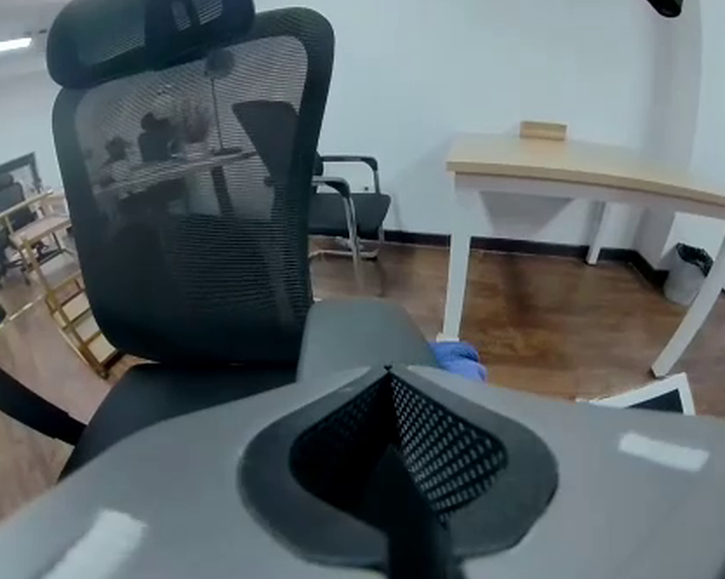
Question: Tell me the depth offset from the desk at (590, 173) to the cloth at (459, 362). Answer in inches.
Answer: Approximately -8.5 in.

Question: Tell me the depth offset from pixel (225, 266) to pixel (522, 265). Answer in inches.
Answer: Approximately 41.8 in.

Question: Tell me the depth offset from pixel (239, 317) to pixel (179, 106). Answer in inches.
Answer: Approximately -5.2 in.

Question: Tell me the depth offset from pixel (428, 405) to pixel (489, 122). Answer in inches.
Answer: Approximately 41.0 in.

